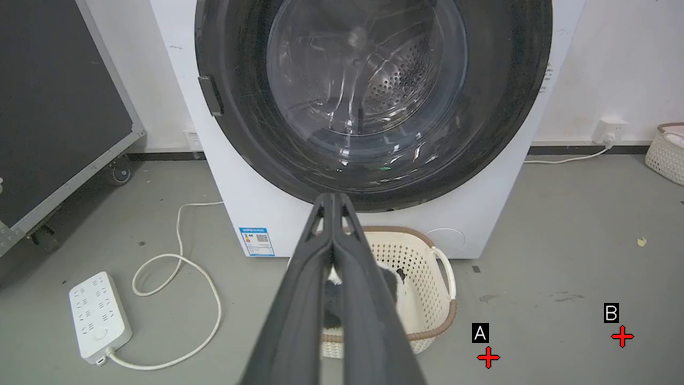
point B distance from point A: 30.8cm
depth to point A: 51.0cm
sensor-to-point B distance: 51.4cm
